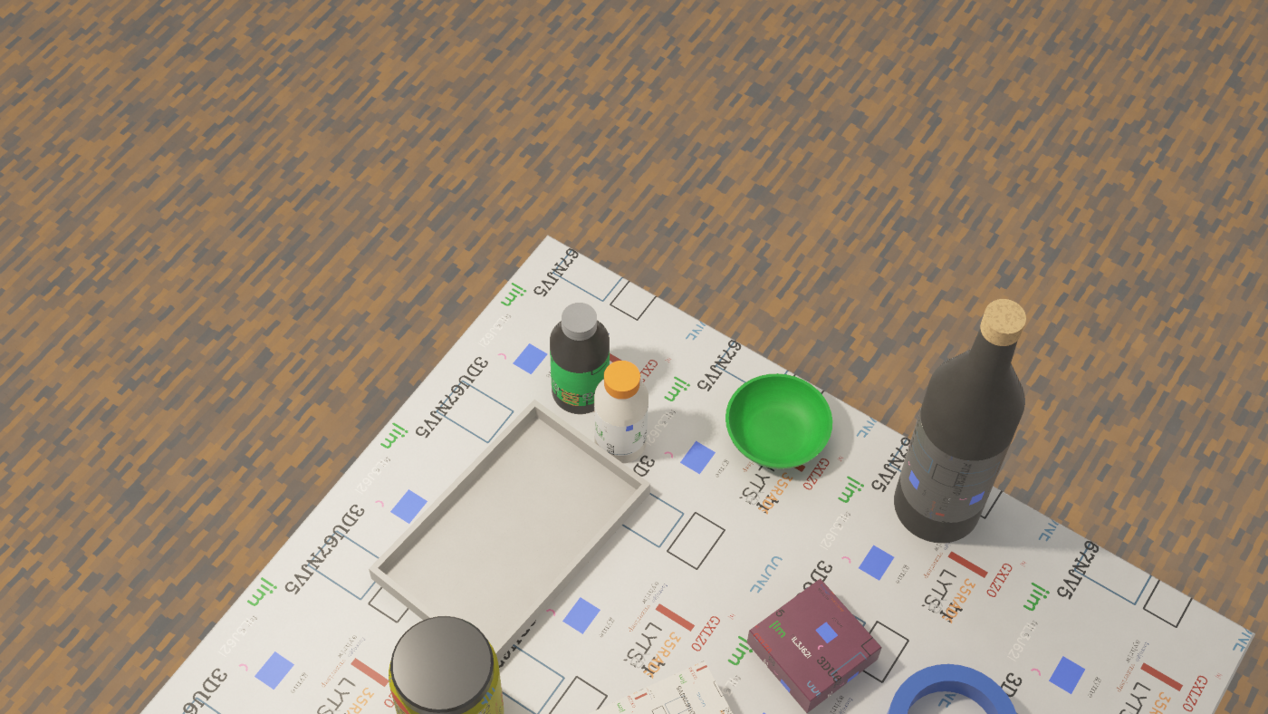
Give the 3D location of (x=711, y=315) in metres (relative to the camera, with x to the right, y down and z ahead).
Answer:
(0.113, -0.060, 2.593)

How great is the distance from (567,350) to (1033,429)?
1173 mm

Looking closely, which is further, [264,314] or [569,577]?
[264,314]

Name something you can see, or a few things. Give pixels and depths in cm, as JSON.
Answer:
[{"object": "box", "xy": [813, 645], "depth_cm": 144.7}]

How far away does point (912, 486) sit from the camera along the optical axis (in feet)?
4.86

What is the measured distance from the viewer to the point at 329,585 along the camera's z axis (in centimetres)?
149.7

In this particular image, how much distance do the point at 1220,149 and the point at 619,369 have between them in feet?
5.31

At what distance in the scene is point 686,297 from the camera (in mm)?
2608

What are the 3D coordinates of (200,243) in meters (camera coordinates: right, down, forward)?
(-0.643, -0.169, 2.643)

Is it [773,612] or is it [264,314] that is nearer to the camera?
[773,612]

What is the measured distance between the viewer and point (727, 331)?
101.55 inches

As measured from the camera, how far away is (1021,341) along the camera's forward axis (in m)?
2.58

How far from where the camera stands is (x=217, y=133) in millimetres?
2750

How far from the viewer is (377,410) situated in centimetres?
250.0

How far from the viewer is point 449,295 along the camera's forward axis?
2.60 m

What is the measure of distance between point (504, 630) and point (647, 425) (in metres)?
0.22

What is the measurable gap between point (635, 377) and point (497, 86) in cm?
142.0

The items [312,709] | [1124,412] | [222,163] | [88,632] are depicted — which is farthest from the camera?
[222,163]
